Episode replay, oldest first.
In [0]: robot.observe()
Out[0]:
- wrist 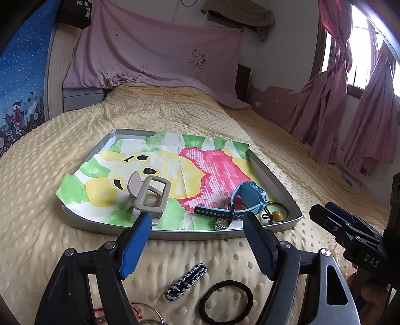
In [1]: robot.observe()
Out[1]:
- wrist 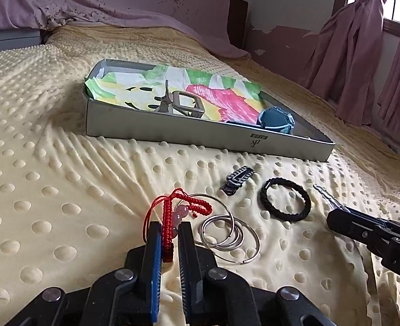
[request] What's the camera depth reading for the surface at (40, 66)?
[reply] The distance between the camera and the surface at (40, 66) comes out to 35.6 cm.
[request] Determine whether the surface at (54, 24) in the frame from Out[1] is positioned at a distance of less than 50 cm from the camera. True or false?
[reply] False.
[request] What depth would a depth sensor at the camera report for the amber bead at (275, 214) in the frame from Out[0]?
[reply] The depth of the amber bead at (275, 214) in the frame from Out[0] is 21.3 cm.
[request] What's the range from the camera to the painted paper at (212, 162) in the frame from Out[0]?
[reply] The distance from the camera to the painted paper at (212, 162) in the frame from Out[0] is 34.5 cm.
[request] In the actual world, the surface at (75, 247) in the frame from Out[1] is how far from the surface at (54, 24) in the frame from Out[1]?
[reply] In the real scene, the surface at (75, 247) in the frame from Out[1] and the surface at (54, 24) in the frame from Out[1] are separated by 136.1 cm, point to point.
